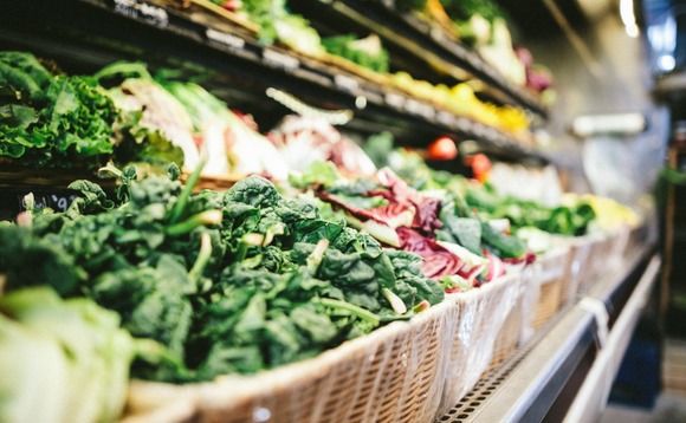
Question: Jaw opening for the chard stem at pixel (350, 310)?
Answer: around 8 millimeters

